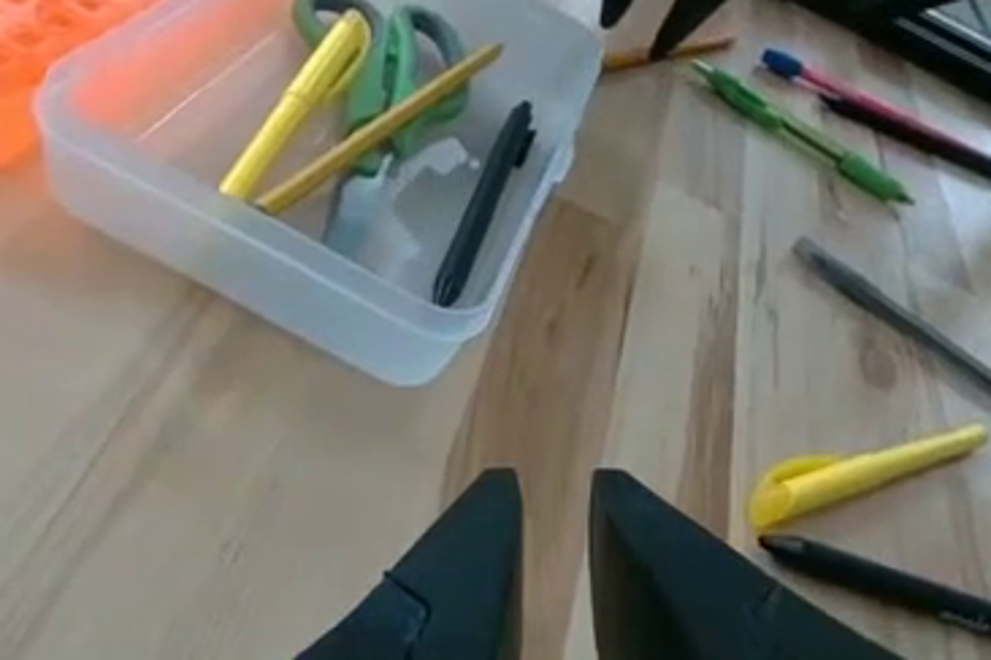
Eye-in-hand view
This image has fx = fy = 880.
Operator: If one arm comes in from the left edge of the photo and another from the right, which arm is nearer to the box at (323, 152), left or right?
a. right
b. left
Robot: b
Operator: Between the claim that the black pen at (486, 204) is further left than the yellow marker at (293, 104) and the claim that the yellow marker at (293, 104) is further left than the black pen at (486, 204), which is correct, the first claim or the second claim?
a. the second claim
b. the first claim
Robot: a
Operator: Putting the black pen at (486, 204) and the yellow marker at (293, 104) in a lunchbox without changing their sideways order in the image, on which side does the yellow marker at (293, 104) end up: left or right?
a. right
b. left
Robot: b
